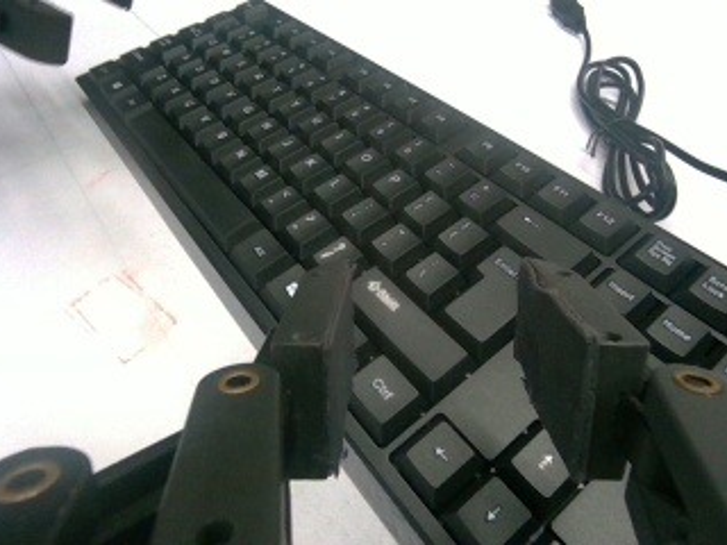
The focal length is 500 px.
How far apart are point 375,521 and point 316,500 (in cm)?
1.8

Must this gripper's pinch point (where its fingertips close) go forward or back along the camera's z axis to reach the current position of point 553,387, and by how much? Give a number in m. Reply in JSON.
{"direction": "back", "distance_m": 0.031}

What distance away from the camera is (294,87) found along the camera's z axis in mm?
254

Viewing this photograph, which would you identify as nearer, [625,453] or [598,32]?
[625,453]

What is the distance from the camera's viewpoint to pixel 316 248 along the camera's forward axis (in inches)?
7.17

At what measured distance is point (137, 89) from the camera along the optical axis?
270mm

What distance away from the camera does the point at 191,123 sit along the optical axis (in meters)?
0.239

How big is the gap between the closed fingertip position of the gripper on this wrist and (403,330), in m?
0.043

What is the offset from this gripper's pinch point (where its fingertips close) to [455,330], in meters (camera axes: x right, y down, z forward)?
(0.013, 0.012, 0.041)

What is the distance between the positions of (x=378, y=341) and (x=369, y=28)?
24.9 centimetres

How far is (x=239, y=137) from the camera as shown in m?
0.235

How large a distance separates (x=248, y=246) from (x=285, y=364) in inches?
4.63

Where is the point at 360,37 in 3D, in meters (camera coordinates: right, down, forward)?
(-0.002, -0.151, 0.317)

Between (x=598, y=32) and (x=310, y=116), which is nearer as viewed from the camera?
(x=310, y=116)

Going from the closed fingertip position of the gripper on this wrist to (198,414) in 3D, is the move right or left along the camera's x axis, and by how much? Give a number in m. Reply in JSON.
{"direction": "left", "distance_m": 0.036}

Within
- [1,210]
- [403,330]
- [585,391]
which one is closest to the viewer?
[585,391]

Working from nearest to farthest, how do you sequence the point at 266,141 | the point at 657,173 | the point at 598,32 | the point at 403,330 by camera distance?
the point at 403,330
the point at 657,173
the point at 266,141
the point at 598,32

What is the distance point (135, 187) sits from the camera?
0.246 meters

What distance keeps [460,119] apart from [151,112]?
155mm

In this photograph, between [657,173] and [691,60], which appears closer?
[657,173]

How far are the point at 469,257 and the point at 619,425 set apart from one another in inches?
3.93

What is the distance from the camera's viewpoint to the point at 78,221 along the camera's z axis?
235 mm

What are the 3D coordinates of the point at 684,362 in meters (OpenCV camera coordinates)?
(0.091, 0.025, 0.134)

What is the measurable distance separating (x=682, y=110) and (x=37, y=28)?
0.936 ft

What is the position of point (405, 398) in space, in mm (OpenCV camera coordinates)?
(12, 36, 139)

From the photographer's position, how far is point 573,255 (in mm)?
160

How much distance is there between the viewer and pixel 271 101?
0.794 ft
